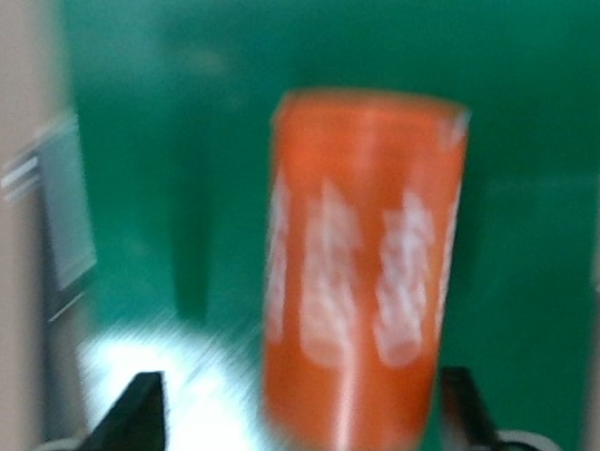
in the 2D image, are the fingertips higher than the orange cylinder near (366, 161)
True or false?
False

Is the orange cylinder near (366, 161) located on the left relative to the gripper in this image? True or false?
False

